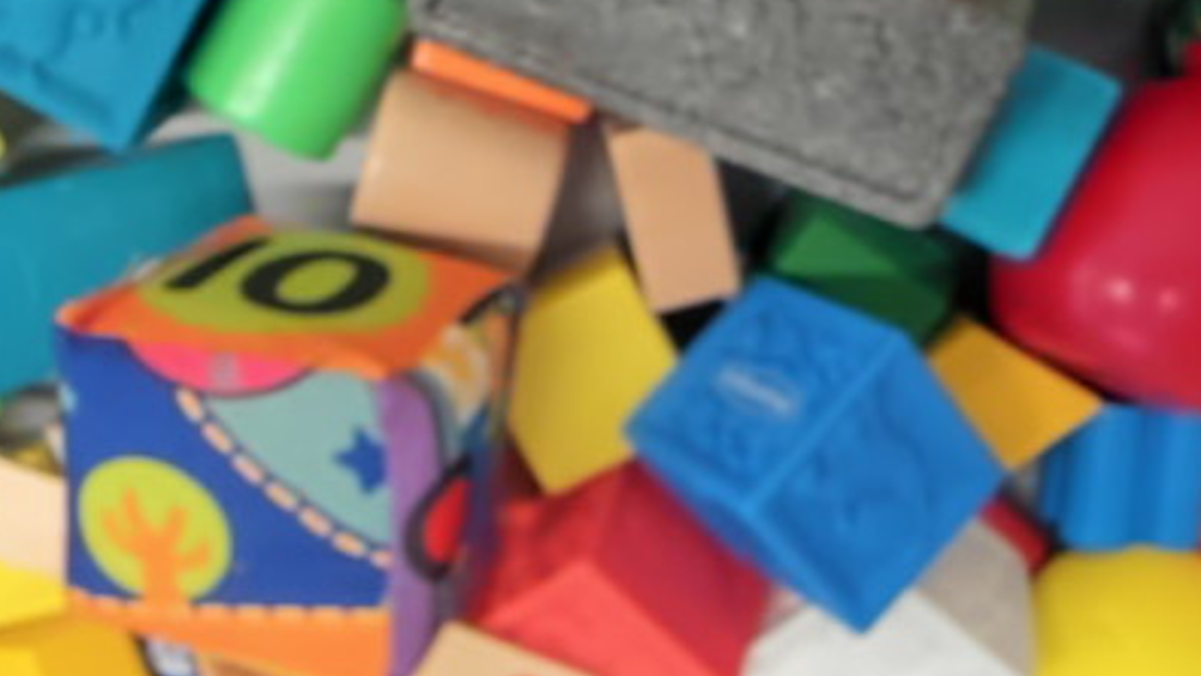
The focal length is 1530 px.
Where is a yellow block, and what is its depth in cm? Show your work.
Position in the image: (592, 353)
Opposite edges: (538, 292), (630, 459)
Size in pixels = √((630 − 538)² + (459 − 292)²) = 191 px
Physical size ≈ 4.8 cm
Distance from the camera = focal length × physical size ÷ size in pixels = 1530 × 4.8 ÷ 191 = 38.5 cm
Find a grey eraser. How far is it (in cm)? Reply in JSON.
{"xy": [720, 10], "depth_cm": 32.4}
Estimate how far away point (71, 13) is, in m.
0.342
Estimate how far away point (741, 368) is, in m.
0.363
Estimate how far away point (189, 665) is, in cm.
42.9
